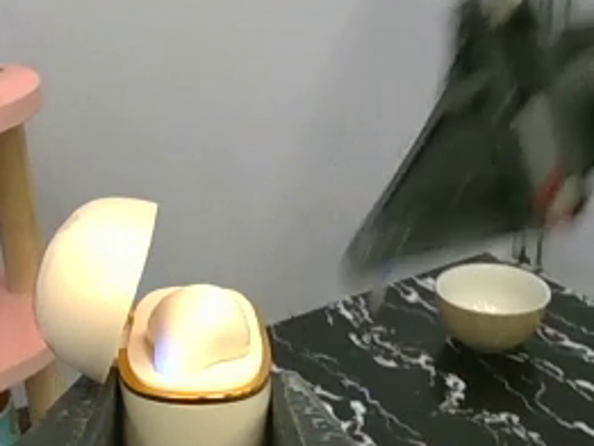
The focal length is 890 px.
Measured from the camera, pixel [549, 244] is 1184 mm away.
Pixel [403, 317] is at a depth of 1021 mm.
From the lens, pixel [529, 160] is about 354 mm away.
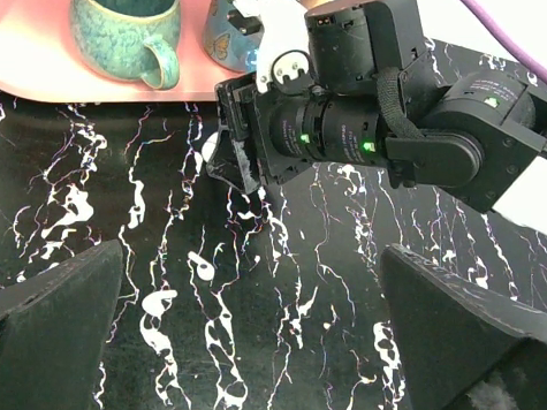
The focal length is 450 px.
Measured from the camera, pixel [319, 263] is 461 mm away.
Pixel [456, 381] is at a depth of 96 mm.
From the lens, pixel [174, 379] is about 358 mm away.
